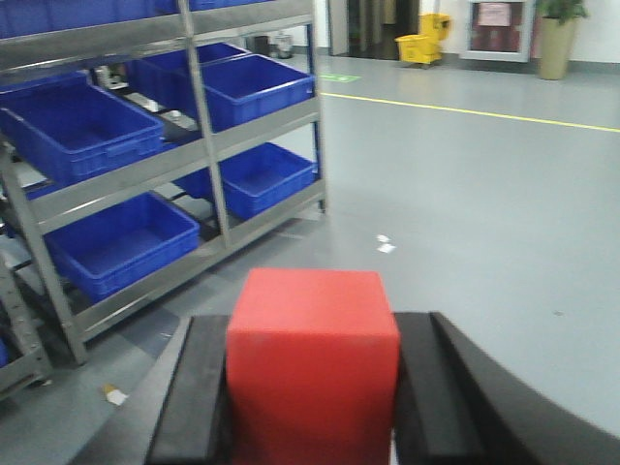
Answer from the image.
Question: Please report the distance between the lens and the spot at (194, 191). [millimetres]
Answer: 2100 millimetres

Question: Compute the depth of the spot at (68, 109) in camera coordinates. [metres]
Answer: 1.694 metres

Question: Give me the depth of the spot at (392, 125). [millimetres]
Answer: 3433 millimetres

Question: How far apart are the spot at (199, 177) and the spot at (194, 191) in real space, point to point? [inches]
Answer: 3.6 inches

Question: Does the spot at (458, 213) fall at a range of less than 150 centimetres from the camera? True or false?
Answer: False

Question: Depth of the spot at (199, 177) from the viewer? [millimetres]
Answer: 2035 millimetres

